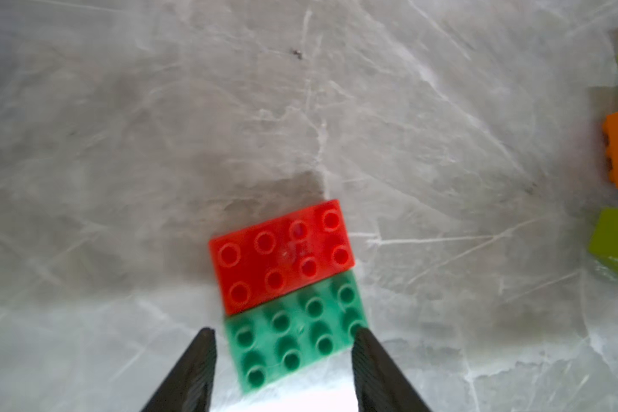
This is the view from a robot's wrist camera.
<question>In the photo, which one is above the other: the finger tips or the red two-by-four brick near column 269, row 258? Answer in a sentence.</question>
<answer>In the photo, the red two-by-four brick near column 269, row 258 is above the finger tips.</answer>
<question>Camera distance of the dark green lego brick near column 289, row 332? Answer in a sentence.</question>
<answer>The z-distance from the camera to the dark green lego brick near column 289, row 332 is 13 centimetres.</answer>
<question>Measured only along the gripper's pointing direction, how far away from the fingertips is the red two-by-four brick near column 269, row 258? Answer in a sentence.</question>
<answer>The red two-by-four brick near column 269, row 258 lies ahead of the gripper tips, along the gripper axis, by 4 centimetres.</answer>
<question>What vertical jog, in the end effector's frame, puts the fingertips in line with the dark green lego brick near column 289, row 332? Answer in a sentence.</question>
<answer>The gripper's vertical error to the dark green lego brick near column 289, row 332, expressed in its own frame, is 3 centimetres down.</answer>
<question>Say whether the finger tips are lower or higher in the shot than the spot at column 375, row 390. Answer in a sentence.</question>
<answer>In the shot, the finger tips appear higher than the spot at column 375, row 390.</answer>
